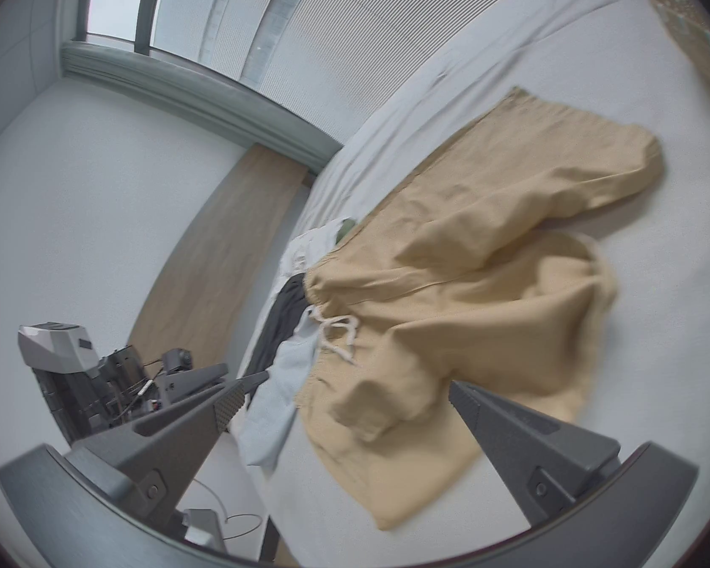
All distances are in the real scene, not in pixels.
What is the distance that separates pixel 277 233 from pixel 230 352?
0.64 metres

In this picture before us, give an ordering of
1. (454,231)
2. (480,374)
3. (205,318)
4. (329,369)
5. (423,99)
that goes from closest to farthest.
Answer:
1. (480,374)
2. (454,231)
3. (329,369)
4. (423,99)
5. (205,318)

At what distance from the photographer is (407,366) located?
0.14 metres

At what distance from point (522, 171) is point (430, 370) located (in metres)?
0.19

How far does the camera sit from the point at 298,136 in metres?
1.07

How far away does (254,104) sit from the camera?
0.90 m

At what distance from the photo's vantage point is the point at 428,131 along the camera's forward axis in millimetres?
342

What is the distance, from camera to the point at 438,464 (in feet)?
0.44

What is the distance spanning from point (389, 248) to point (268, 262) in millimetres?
902

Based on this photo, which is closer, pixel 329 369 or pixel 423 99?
pixel 329 369

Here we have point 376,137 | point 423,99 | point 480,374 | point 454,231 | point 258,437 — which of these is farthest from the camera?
point 376,137

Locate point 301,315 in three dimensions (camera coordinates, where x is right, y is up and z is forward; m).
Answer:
(-0.108, -0.064, 0.431)

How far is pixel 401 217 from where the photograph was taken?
0.954ft

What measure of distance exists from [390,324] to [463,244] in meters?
0.11

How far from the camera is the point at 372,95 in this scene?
2.946 feet

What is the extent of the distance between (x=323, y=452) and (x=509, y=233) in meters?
0.29

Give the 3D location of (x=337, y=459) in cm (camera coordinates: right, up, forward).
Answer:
(-1.7, -19.5, 20.5)

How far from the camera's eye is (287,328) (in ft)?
1.51

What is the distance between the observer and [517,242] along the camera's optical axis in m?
0.14

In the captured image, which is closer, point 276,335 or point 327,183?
point 276,335

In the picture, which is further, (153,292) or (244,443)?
(153,292)

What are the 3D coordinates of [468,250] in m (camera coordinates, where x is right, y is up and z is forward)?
(0.085, 0.024, 0.153)

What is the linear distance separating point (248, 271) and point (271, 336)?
0.57 meters
